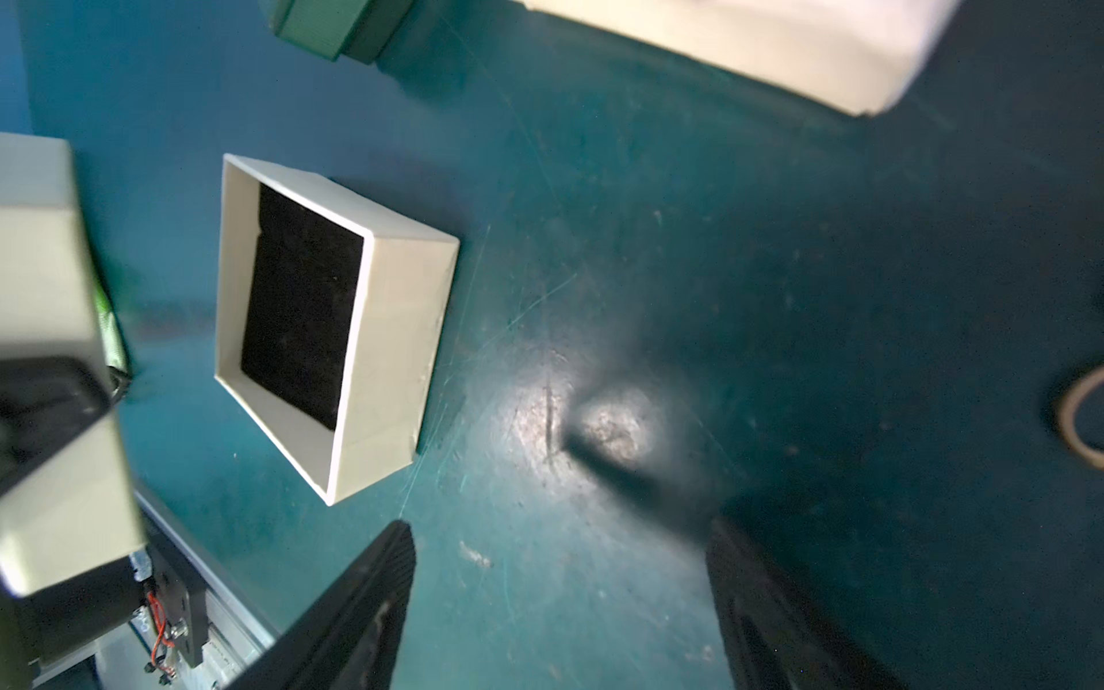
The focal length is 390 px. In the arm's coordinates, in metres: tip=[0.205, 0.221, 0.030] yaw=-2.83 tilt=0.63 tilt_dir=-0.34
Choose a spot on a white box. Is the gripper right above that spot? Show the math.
White box: pixel (342, 458)
Spot straight below the gripper: (589, 511)
Gap right in the image ≈ -0.068 m
Gap up in the image ≈ 0.011 m
Image right, in the arm's axes = (cos(yaw), sin(yaw)) = (cos(-2.83), sin(-2.83)) = (-0.952, -0.307)
Image up, in the arm's axes = (-sin(yaw), cos(yaw)) = (0.307, -0.952)
Move = gap right × image right + gap up × image up = -0.068 × (-0.952, -0.307) + 0.011 × (0.307, -0.952) = (0.068, 0.010) m
New position = tip + move = (0.205, 0.221) + (0.068, 0.010) = (0.273, 0.231) m
Distance to move = √(0.068² + 0.010²) = 0.069 m
Lined up (within 0.02 m)? 0.069 ≥ 0.02, so no
